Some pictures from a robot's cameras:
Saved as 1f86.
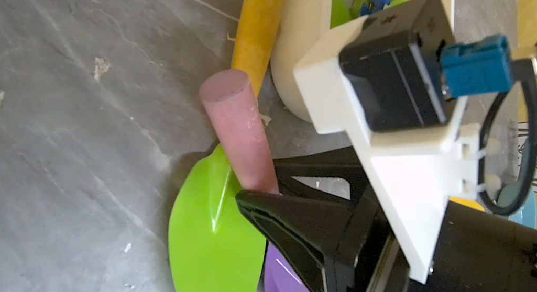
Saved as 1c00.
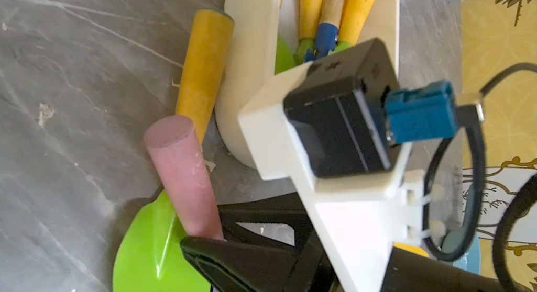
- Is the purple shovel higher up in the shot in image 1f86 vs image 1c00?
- yes
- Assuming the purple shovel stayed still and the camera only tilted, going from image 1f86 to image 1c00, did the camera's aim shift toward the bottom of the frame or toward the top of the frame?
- toward the top of the frame
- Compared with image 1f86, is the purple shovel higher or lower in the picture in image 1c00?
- lower
